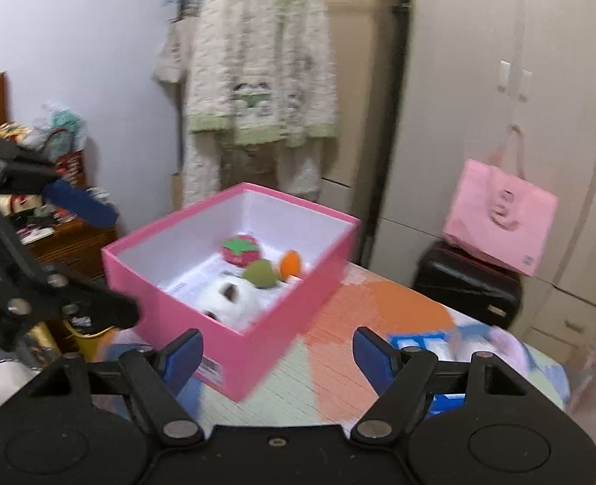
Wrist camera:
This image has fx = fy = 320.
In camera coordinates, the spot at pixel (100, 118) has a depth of 1134 millimetres.
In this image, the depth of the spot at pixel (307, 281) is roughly 360 millimetres.
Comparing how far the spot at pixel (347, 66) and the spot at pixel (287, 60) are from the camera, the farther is the spot at pixel (347, 66).
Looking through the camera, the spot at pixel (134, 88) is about 1200 millimetres away.
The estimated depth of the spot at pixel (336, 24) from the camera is 1070 millimetres.
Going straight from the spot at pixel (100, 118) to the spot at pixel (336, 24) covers 1033 millimetres.
